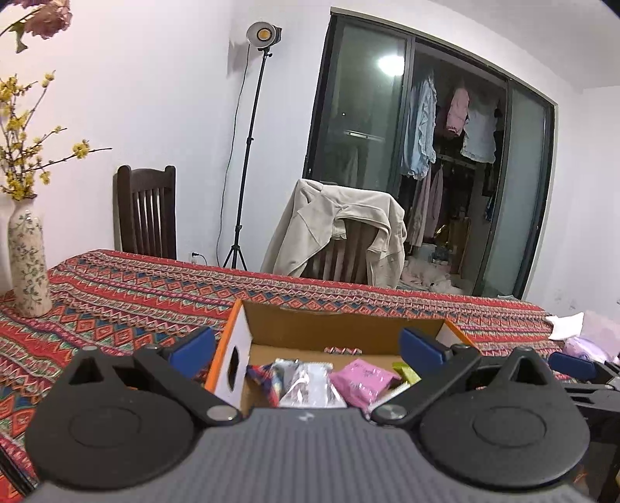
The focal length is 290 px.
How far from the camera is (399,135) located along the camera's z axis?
192.0 centimetres

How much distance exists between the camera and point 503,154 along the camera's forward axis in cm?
200.3

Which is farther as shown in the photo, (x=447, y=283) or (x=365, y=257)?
(x=447, y=283)

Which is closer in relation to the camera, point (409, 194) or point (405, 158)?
point (405, 158)

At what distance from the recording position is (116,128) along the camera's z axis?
638 mm

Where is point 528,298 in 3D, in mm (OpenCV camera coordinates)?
(2190, 406, 2237)

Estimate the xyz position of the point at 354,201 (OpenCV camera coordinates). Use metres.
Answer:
(0.200, -0.237, 1.206)

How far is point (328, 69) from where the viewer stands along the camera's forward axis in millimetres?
1751

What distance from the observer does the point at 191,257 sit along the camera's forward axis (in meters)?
1.457

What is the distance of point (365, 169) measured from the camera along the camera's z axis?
205.9cm

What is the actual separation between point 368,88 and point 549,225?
6.917 feet

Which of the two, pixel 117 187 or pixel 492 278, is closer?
pixel 117 187

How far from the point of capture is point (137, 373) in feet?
0.257

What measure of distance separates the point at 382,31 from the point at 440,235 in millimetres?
2818

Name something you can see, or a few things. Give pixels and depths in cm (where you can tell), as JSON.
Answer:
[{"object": "beige jacket", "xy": [341, 232], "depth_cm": 122.1}, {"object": "light stand", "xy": [248, 155], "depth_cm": 171.8}, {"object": "flowered vase", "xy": [29, 263]}, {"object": "clear silvery packet", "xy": [310, 385]}, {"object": "red-blue wrapper", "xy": [266, 381], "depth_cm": 28.9}, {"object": "pink packet", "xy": [364, 381], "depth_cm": 32.2}]

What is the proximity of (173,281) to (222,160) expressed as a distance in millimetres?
1234

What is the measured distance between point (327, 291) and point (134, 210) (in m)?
0.648

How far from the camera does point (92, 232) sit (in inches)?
24.67
